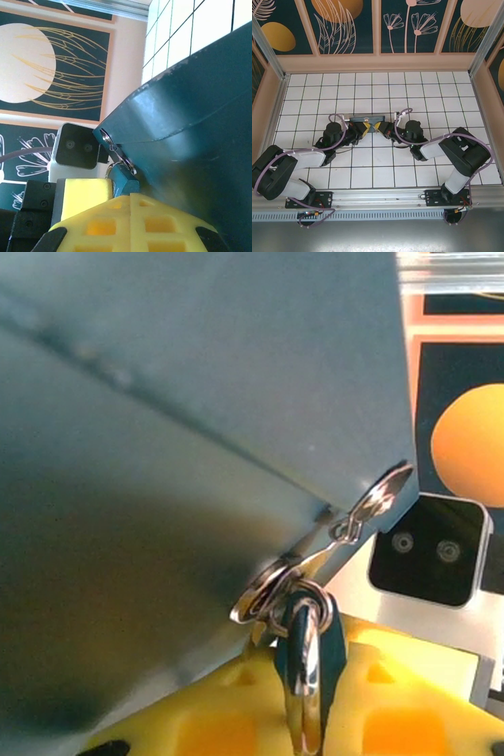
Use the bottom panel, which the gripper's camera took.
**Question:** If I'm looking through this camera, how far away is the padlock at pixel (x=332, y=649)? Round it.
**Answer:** 8 cm

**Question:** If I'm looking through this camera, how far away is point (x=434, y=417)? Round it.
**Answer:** 74 cm

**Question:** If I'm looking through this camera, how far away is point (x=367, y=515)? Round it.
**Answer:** 10 cm

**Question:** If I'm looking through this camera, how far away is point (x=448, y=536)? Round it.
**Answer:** 20 cm

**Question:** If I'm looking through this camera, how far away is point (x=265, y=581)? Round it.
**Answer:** 9 cm

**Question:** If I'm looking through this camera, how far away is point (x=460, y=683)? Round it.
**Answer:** 12 cm

